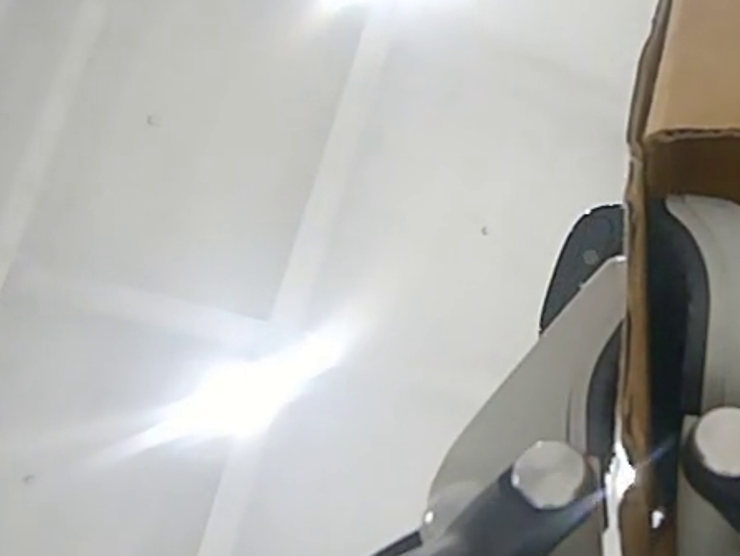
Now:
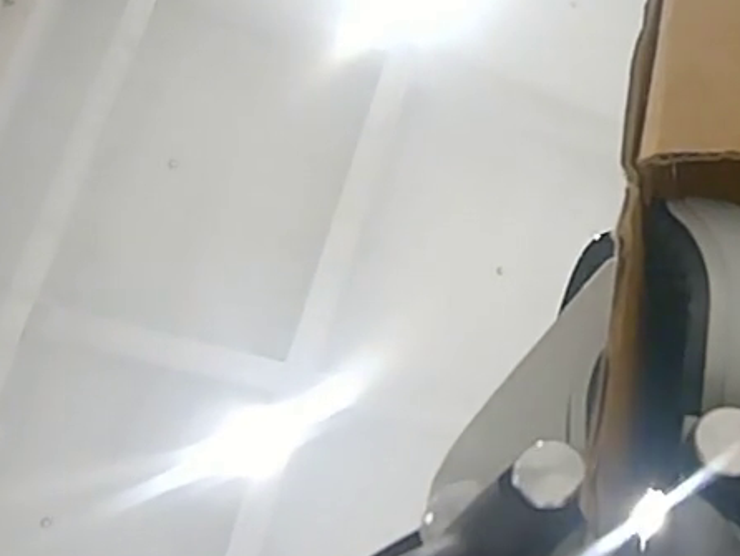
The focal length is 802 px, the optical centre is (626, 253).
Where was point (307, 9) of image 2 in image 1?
out of view
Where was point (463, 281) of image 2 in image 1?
[448, 242]
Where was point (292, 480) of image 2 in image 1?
[277, 439]
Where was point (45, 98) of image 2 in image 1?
[20, 53]
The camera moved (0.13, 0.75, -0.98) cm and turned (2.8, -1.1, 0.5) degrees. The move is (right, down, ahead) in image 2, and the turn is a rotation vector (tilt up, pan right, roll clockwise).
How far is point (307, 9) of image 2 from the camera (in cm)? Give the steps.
Same point in image 1: out of view, so can't triangulate
Depth by eye ≈ 387.5 cm
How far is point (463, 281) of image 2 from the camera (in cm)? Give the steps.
Same point in image 1: (448, 242)
Lens distortion: small
Corrected for the turn = (448, 242) rotated by (-2.8, 1.1, -0.5) degrees = (464, 283)
Shift in y = 283 − 281 = 2 px, too small to triangulate
Depth by eye ≈ 399.0 cm
